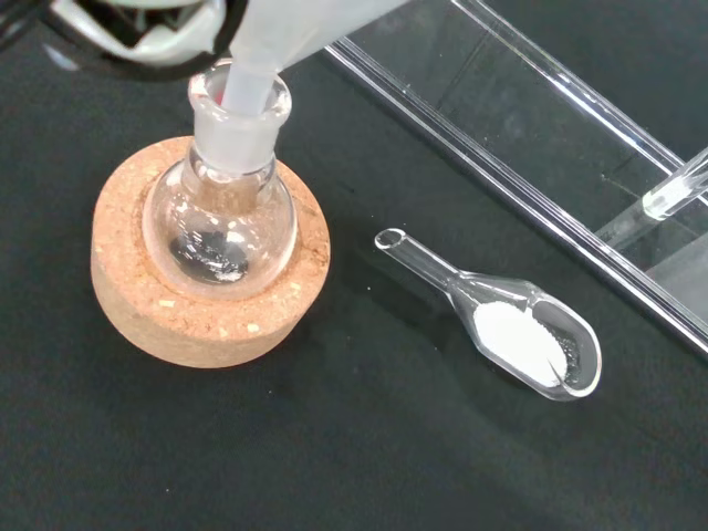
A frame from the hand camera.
Input: Can you tell if the surface at (368, 384) is more than 110 millimetres away from the camera?
Options: Yes | No
Output: Yes
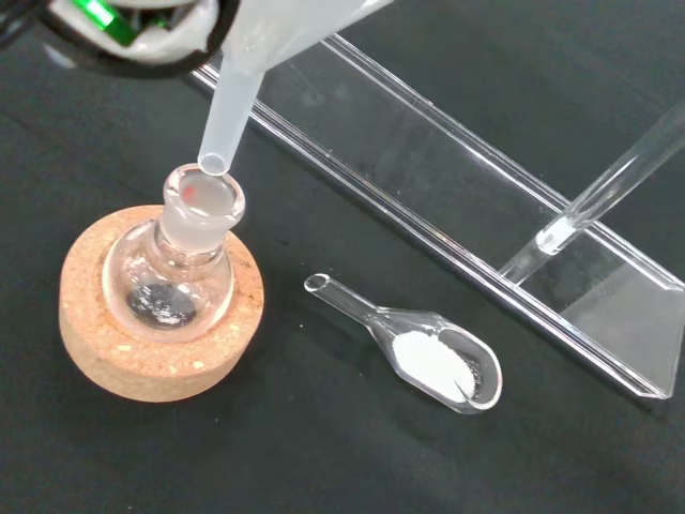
Input: Can you tell if the small round-bottom flask located at (170, 274) is more than 130 millimetres away from the camera?
Options: No | Yes
Output: Yes
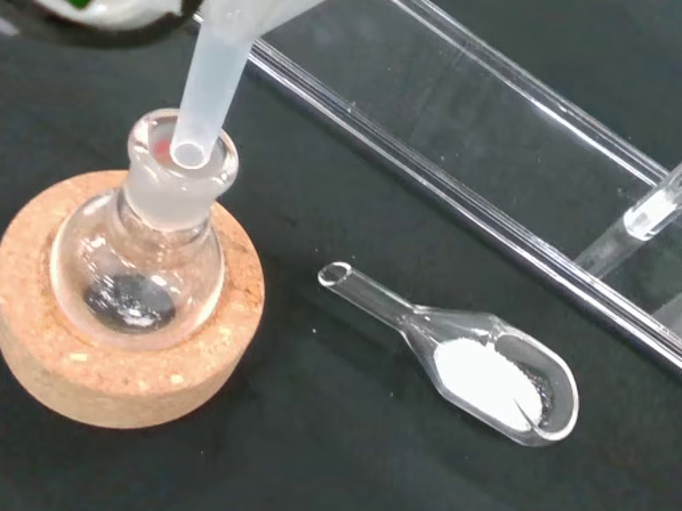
Input: Can you tell if the surface at (236, 136) is more than 690 millimetres away from the camera?
Options: No | Yes
Output: No
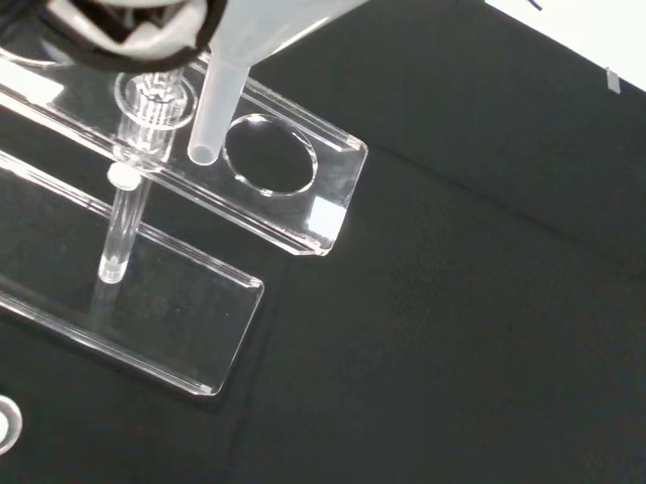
Input: Can you tell if the surface at (70, 470) is more than 200 millimetres away from the camera?
Options: Yes | No
Output: Yes
